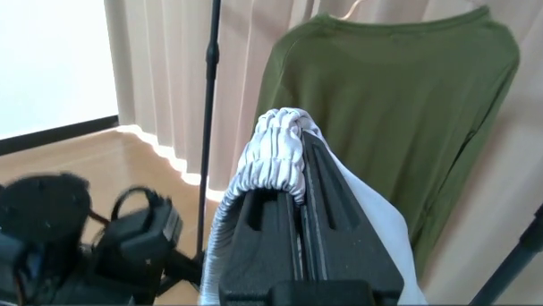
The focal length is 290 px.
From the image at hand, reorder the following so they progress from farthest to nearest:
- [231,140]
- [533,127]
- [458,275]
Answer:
[231,140] → [458,275] → [533,127]

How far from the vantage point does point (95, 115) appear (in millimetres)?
1823

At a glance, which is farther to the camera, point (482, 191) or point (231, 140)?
point (231, 140)

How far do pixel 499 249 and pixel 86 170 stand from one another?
1635 mm

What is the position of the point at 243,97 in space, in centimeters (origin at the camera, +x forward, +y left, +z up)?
(94.5, 8.7, 17.7)

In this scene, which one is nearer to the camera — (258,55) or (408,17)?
(408,17)

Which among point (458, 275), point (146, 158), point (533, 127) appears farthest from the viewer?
point (146, 158)

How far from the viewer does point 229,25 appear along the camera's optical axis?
85.7 cm

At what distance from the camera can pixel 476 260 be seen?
0.714 m

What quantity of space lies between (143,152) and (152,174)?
0.535 feet

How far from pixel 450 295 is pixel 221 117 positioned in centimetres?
88.6

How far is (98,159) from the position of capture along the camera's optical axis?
1.499 m

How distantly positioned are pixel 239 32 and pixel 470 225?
0.789m

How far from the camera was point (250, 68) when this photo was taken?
0.881 metres

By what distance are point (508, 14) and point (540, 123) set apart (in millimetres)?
210

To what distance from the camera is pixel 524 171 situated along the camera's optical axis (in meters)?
0.581

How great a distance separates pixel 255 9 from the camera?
2.569 feet

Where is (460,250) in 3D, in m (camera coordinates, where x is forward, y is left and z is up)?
(0.733, -0.481, -0.249)

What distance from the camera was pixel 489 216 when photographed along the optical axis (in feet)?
2.153

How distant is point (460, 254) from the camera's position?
73.6 cm

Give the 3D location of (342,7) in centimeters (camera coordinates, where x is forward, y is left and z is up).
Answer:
(66.2, -16.2, 33.2)

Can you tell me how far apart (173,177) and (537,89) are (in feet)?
4.341
